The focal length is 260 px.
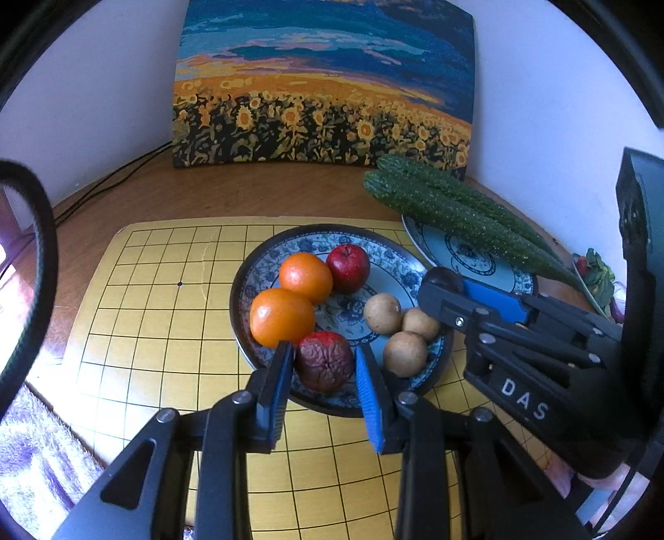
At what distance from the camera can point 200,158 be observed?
287 mm

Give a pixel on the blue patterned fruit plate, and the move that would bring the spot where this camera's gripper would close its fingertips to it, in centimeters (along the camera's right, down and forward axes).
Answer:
(399, 262), offset (6.3, -5.2, 6.8)

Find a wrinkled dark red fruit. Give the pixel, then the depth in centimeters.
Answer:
(324,366), 11.0 centimeters

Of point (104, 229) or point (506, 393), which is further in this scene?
point (104, 229)

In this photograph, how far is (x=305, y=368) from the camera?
0.112m

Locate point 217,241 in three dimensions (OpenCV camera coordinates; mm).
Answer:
(-86, -35, 198)

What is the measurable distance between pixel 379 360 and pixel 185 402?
0.116 metres

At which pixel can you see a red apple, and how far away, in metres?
(348,268), 0.158 metres

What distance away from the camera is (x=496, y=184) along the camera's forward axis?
41.7 centimetres

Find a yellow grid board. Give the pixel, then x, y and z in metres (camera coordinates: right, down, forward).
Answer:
[166, 299], at (-0.108, 0.011, 0.154)

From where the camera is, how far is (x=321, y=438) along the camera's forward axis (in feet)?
0.380

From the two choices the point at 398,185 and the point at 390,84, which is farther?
the point at 390,84

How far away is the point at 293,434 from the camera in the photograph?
0.378 feet

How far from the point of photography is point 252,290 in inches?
6.31

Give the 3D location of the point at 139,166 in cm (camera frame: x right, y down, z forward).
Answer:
(-27.5, -17.6, 28.3)

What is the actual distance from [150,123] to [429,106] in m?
0.448

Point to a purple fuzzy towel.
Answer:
(29, 465)

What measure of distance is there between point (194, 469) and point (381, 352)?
0.129m

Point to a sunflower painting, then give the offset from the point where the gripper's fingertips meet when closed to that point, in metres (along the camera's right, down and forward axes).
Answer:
[324, 96], offset (0.004, -0.292, 0.152)

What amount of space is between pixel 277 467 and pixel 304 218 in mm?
201

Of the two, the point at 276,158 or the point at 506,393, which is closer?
the point at 506,393

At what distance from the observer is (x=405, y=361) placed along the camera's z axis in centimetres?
12.8

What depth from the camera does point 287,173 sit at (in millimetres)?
301
